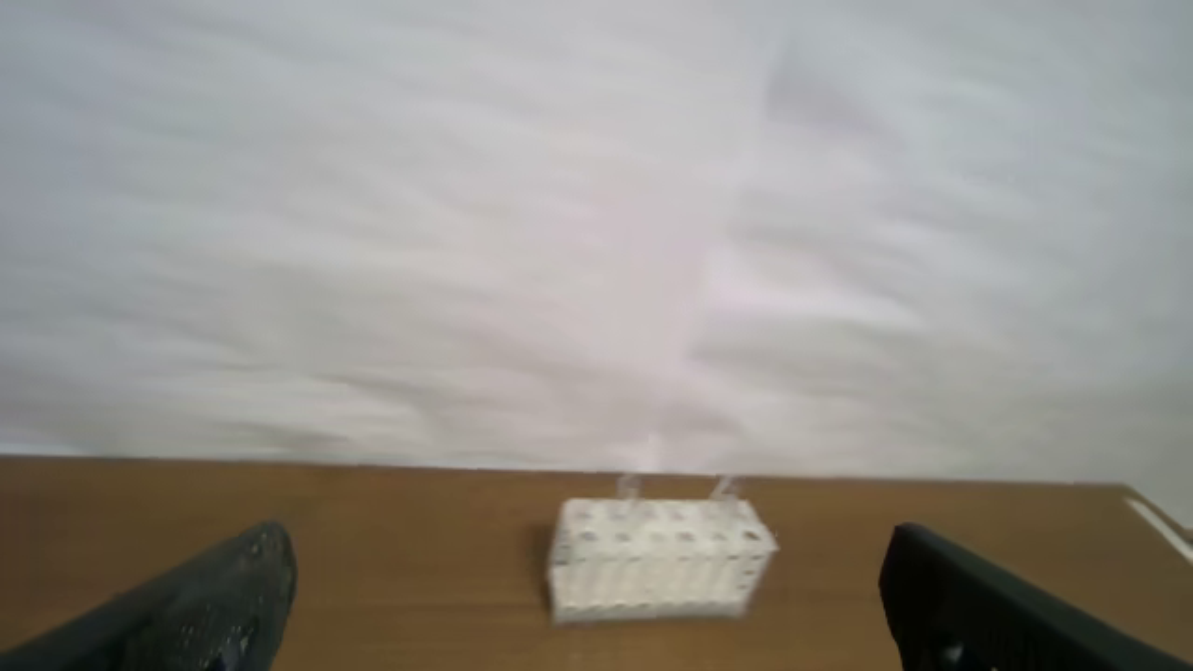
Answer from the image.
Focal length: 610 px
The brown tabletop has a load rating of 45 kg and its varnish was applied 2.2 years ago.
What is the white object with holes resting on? The brown wooden surface
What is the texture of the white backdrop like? It looks wrinkled and creased.
Determine whether the white rack located at [660, 558] is narrower than 6.4 centimetres. Write 1 for yes and 0 for no. 0
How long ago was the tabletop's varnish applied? 2.2 years ago
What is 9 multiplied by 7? 63
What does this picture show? A white rack-like object with holes sits on a brown surface in front of a wrinkled white backdrop, with two dark gripper fingers at the bottom edges.
